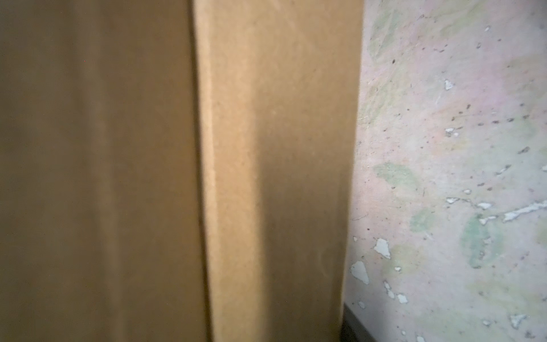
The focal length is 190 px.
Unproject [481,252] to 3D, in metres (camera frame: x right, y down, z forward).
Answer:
(0.147, 0.041, 0.130)

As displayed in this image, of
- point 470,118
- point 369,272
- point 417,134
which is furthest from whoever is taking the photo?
point 369,272

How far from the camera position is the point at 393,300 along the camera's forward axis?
17.3cm

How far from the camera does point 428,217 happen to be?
0.151 metres

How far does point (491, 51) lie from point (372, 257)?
0.161m

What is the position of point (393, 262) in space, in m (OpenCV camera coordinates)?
(0.115, 0.063, 0.171)

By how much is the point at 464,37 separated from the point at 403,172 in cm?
9.0

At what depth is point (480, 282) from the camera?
0.132m

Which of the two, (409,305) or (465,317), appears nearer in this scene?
(465,317)

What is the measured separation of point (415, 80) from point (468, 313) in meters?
0.166

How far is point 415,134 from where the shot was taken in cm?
15.3

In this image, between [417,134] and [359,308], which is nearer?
[417,134]

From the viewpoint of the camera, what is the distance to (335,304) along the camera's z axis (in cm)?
7.0

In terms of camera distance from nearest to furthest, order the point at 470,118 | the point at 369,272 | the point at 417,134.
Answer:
the point at 470,118
the point at 417,134
the point at 369,272

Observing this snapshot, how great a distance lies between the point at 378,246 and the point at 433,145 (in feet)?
0.299

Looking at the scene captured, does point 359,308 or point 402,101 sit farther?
point 359,308

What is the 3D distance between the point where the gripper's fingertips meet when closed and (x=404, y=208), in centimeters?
14.0

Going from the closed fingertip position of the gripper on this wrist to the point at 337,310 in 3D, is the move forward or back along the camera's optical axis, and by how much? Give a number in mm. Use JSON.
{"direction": "back", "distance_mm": 24}

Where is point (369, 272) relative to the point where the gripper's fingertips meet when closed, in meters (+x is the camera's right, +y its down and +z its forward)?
(0.103, 0.028, 0.094)

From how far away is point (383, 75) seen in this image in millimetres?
167

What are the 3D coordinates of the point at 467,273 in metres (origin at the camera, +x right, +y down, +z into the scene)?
(0.144, 0.057, 0.136)

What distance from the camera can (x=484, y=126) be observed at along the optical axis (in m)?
0.126

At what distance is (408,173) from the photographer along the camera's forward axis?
0.158 metres

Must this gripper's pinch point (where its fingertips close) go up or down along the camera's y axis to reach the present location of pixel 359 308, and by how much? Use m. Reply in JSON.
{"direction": "down", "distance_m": 0.066}

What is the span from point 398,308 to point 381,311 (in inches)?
0.64

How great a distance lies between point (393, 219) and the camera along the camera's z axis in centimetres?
16.9

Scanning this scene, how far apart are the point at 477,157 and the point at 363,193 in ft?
0.260
